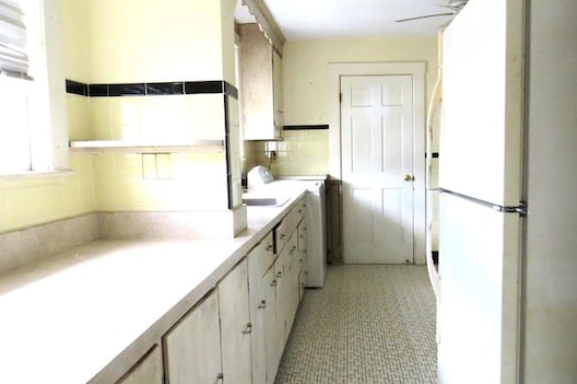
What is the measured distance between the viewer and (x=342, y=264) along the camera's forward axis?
185 inches

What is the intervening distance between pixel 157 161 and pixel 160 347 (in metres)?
1.12

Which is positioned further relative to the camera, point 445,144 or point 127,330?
point 445,144

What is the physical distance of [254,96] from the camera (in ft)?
13.2

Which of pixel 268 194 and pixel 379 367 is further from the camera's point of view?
pixel 268 194

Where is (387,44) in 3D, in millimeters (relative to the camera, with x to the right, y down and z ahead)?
(1010, -1502, 4517)

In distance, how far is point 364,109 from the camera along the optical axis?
4.57 m

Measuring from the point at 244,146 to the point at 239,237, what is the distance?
2.63m

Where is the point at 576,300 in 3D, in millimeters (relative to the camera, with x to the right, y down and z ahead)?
(679, 255, 1021)

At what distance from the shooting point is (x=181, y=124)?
6.06 ft

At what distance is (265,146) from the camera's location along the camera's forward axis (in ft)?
15.6

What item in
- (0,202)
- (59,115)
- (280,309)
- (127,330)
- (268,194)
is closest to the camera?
(127,330)

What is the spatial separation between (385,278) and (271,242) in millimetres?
2279

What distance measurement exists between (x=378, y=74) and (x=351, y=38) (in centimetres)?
46

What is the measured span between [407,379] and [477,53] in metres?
1.74

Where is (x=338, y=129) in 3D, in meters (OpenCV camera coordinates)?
(0.52, -0.64, 4.60)

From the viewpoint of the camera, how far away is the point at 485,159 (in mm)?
1161

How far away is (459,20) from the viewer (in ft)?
4.60

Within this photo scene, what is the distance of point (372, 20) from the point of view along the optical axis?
3.96 metres

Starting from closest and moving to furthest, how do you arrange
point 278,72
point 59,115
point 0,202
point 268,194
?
point 0,202
point 59,115
point 268,194
point 278,72

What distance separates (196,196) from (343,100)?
3.02 m

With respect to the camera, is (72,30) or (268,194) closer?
(72,30)

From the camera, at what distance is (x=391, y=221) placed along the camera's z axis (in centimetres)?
460
